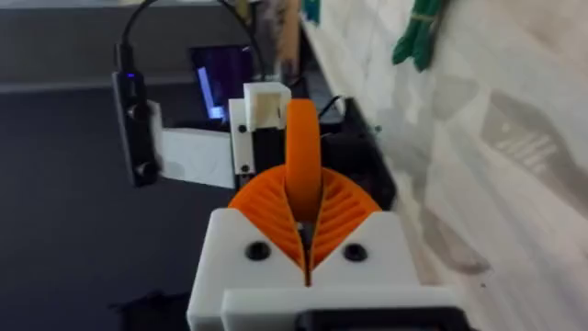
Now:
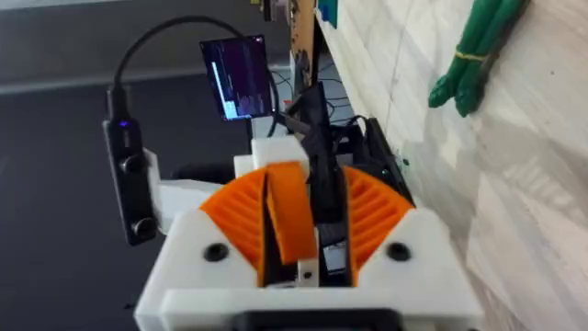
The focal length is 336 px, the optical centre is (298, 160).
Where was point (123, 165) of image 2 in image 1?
[130, 112]
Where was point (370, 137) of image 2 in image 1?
[348, 115]
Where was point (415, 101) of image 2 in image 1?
[385, 74]
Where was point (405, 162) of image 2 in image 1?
[377, 129]
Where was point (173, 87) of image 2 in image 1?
[159, 94]
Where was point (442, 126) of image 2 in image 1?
[407, 91]
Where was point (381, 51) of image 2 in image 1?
[357, 36]
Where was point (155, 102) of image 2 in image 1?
hidden
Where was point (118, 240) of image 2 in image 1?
[99, 243]
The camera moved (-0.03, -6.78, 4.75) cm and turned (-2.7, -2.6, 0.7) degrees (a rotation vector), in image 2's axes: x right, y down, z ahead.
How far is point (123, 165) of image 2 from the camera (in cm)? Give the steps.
Same point in image 1: (130, 112)
Lens distortion: small
Corrected for the turn = (130, 112) rotated by (2.7, 2.6, -0.7) degrees = (147, 99)
Disparity in y = 99 − 165 = -66 px
Pixels from centre = 99 − 160 = -61 px
Depth = (focal length × move down − pixels from centre × move ahead) ÷ disparity = (336 × (-6.78) − (-61) × 4.75) ÷ (-66) = (-2278.08 − (-289.75)) ÷ (-66) = -1988.33 ÷ (-66) = 30.1 cm
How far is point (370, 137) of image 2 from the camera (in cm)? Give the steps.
Same point in image 1: (348, 115)
Lens distortion: small
Corrected for the turn = (348, 115) rotated by (2.7, 2.6, -0.7) degrees = (363, 98)
Disparity in y = 98 − 137 = -39 px
Pixels from centre = 98 − 160 = -62 px
Depth = (focal length × move down − pixels from centre × move ahead) ÷ disparity = (336 × (-6.78) − (-62) × 4.75) ÷ (-39) = (-2278.08 − (-294.5)) ÷ (-39) = -1983.58 ÷ (-39) = 50.9 cm
